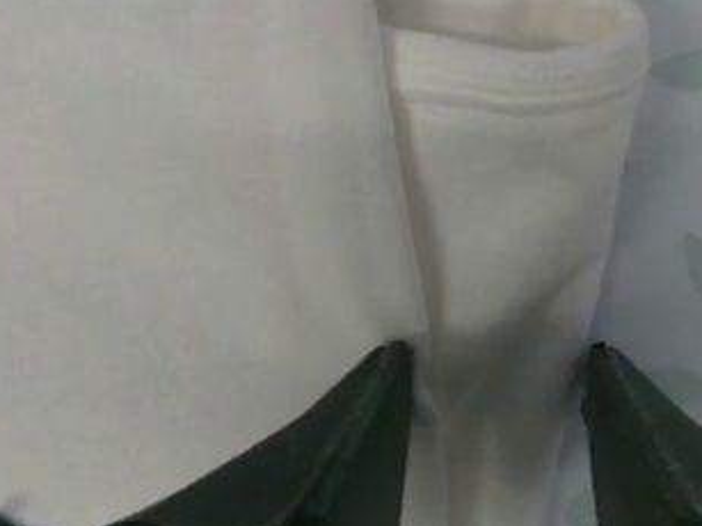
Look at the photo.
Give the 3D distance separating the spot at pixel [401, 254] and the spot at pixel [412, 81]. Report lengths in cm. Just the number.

2.7

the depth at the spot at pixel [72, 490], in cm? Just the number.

18.8

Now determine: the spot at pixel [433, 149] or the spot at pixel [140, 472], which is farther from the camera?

spot at pixel [140, 472]

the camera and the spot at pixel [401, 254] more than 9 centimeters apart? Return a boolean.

true

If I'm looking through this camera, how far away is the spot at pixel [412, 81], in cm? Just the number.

12.8

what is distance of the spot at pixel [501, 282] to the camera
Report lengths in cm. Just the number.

13.6

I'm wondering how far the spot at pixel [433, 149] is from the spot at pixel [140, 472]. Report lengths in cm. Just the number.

9.2

